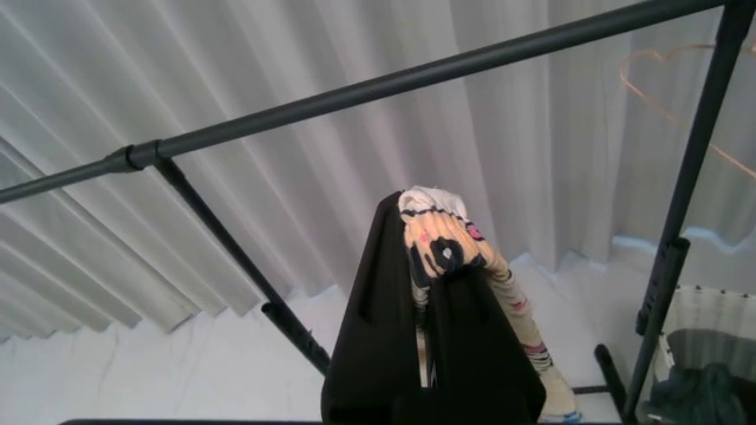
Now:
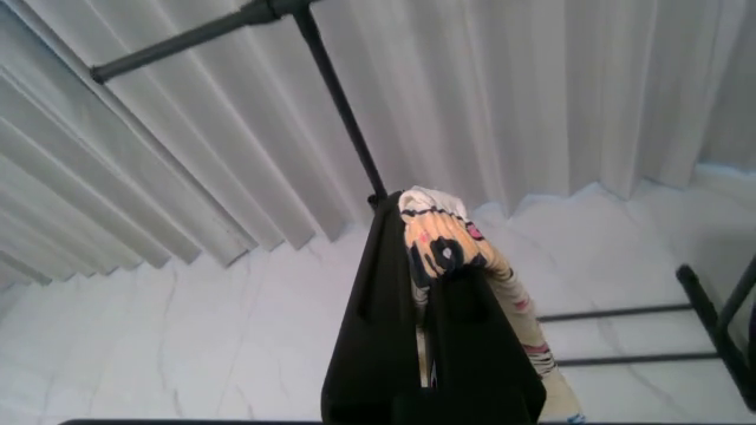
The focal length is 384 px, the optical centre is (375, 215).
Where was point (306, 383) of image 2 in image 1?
out of view
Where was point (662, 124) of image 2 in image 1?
[576, 205]
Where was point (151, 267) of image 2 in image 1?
[92, 331]
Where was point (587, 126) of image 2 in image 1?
[509, 205]
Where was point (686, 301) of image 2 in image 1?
[602, 382]
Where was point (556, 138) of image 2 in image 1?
[481, 216]
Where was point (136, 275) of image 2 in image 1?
[76, 338]
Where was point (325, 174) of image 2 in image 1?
[263, 245]
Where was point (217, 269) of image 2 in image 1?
[160, 334]
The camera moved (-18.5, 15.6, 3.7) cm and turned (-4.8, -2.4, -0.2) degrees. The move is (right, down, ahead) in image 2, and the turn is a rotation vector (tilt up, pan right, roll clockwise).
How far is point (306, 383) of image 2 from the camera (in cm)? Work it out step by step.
Match in image 1: out of view, so can't triangulate
Depth ≈ 135.2 cm
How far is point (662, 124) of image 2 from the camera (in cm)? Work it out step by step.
Match in image 1: (576, 205)
Lens distortion: small
With the camera's turn undone = (576, 205) rotated by (4.8, 2.4, 0.2) degrees = (598, 173)
Shift in x = 598 - 662 = -64 px
Pixels from centre = 598 - 375 = 223 px
Depth = (focal length × move right - pixels from centre × move ahead) / shift = (384 × (-18.5) - 223 × 3.7) / (-64) = (-7104 - 825.1) / (-64) = -7929.1 / (-64) = 123.9 cm
